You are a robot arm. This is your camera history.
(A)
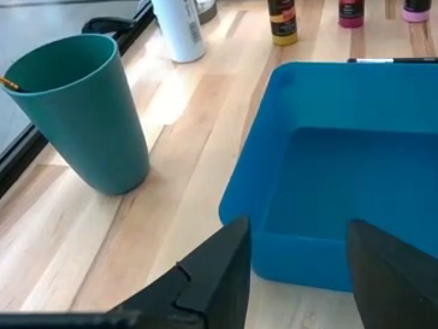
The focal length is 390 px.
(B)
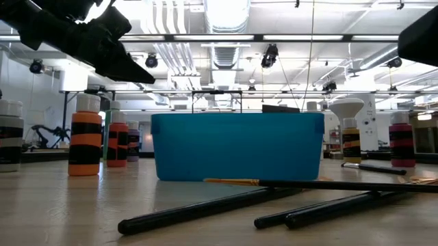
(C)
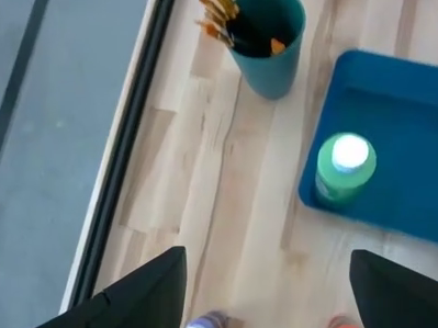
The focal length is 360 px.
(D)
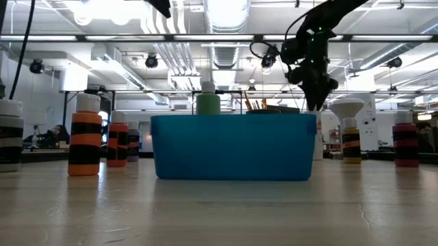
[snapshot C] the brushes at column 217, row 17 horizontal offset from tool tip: Left: 30 mm.
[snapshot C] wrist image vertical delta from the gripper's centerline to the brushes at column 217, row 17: Up: 107 mm.
